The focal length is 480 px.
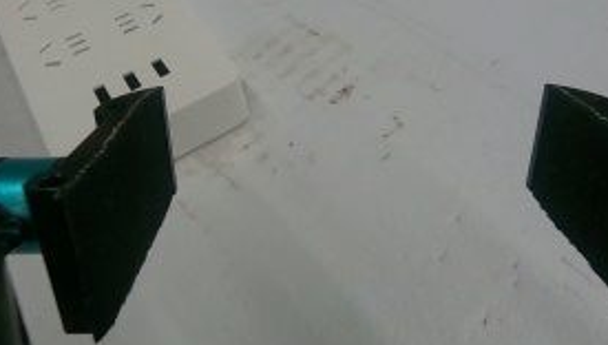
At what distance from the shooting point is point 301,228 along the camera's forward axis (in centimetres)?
20.3

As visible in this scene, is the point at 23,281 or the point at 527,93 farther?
the point at 527,93

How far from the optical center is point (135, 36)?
0.762ft

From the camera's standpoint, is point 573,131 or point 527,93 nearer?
point 573,131

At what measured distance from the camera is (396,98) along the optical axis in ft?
0.79

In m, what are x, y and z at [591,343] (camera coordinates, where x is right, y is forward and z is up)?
(0.102, 0.172, -0.061)

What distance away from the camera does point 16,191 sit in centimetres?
8.1

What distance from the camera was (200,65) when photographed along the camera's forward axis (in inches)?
8.57

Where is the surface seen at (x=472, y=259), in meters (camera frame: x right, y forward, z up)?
(0.067, 0.192, -0.034)

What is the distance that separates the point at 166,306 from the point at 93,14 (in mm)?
154

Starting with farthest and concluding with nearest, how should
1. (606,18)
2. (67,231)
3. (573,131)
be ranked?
(606,18) > (573,131) > (67,231)

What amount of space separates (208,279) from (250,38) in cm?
14.2

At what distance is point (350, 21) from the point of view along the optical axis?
0.28 m

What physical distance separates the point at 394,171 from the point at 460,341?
0.248 feet

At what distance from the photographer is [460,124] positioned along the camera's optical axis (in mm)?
230

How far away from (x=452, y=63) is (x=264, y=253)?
14.3 centimetres

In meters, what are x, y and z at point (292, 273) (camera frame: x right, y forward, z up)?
(-0.004, 0.193, -0.039)

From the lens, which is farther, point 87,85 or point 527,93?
point 527,93

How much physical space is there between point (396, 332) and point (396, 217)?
47mm

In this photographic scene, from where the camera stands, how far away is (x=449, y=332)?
0.581 ft

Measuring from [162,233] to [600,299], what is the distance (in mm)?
174

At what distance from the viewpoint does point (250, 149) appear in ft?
0.75

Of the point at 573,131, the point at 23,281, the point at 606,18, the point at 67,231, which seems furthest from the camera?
the point at 606,18
